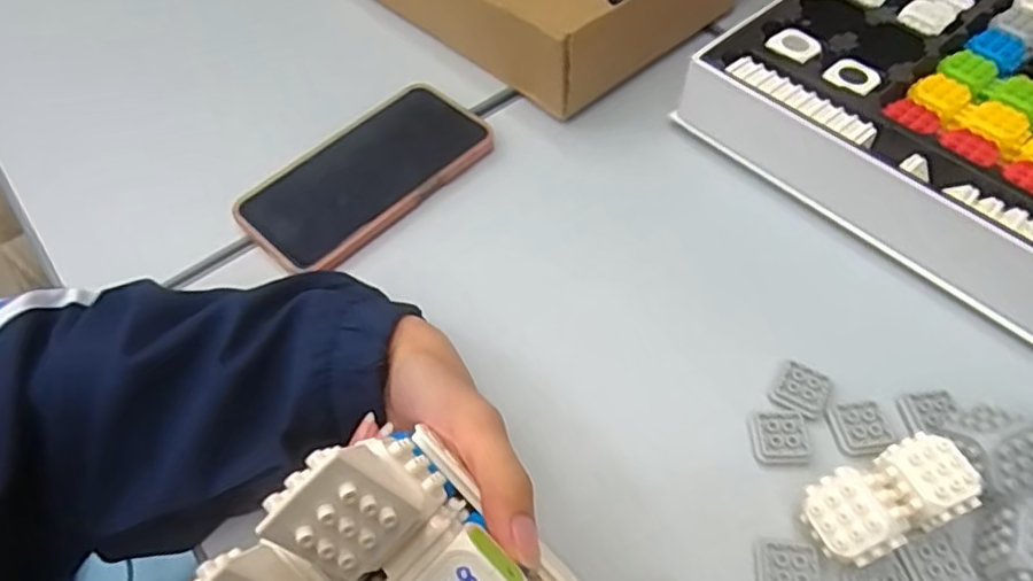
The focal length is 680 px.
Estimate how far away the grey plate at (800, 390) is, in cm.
35.6
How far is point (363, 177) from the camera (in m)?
0.448
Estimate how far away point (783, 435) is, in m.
0.339
